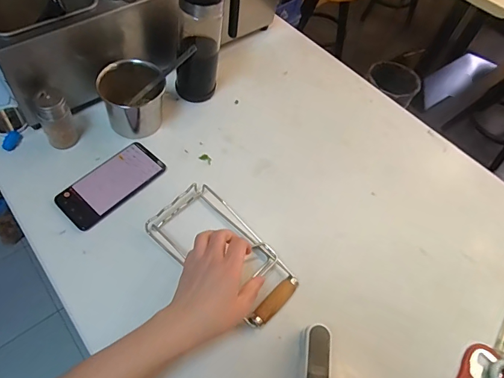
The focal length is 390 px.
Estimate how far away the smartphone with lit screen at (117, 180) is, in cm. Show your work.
Opposite edges: (66, 217), (151, 152)
True size ≈ 15.6 cm
Size in pixels = √((151 - 66)² + (217 - 152)²) = 107 px
Distance = focal length × true size / size in pixels = 390 × 15.6 / 107 = 56.9 cm
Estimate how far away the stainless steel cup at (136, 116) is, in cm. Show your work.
Opposite edges: (131, 59), (132, 139)
True size ≈ 12.7 cm
Size in pixels = √((132 - 131)² + (139 - 59)²) = 80 px
Distance = focal length × true size / size in pixels = 390 × 12.7 / 80 = 61.9 cm
